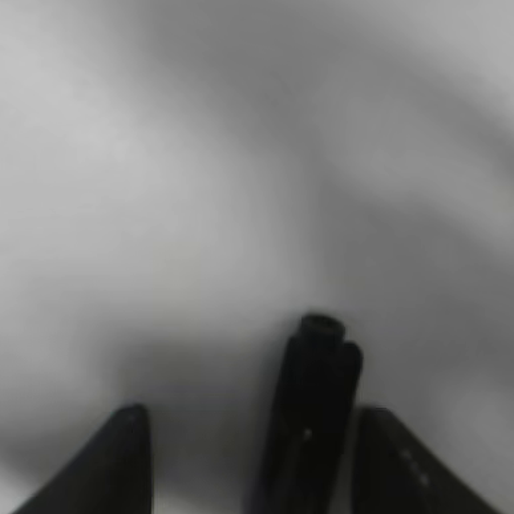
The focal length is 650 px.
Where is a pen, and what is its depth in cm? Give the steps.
Pixel: (322, 364)
Edge pixels: (260, 465), (334, 482)
Apparent size = sqrt((334 - 260)^2 + (482 - 465)^2) = 76 px
True size ≈ 1.3 cm
Depth = focal length * true size / apparent size = 650 * 1.3 / 76 = 11.1 cm
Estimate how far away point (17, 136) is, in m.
0.10
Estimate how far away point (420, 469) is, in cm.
9.4
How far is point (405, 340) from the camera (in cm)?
11.1
